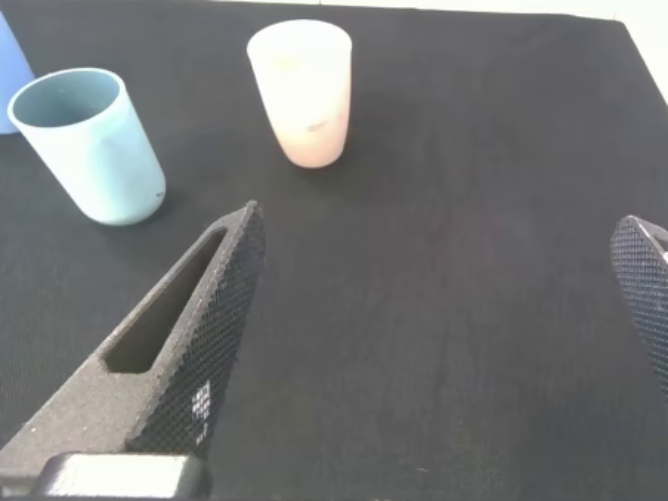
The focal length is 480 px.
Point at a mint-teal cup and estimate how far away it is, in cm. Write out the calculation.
Location: (92, 145)
Edge pixels: (55, 176), (135, 113)
Apparent size = sqrt((135 - 55)**2 + (176 - 113)**2) = 102 px
Physical size ~ 7.1 cm
Distance from the camera = focal length * physical size / apparent size = 480 * 7.1 / 102 = 33.4 cm
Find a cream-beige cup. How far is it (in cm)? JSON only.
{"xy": [302, 87], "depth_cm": 35.7}
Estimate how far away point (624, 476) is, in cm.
27.4
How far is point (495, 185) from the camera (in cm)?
42.5
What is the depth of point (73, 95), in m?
0.35
